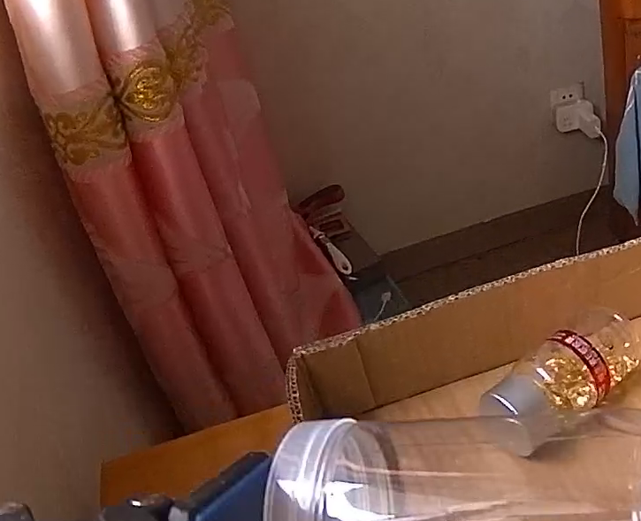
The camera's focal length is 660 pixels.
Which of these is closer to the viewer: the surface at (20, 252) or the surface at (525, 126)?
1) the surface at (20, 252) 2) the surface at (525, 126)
1)
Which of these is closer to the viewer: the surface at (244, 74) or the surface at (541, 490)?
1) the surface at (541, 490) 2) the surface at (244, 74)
1)
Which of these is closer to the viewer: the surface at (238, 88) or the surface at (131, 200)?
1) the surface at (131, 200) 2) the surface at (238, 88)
1)
